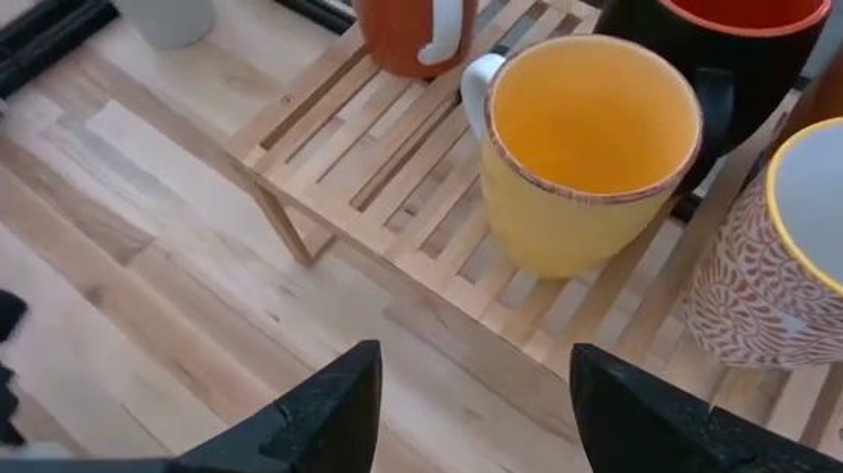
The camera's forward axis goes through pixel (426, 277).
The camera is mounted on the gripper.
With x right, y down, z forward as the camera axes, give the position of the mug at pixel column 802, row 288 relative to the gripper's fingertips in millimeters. 121, -15, 66
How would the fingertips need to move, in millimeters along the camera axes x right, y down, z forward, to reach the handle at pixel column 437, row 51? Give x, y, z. -8, -155, 187
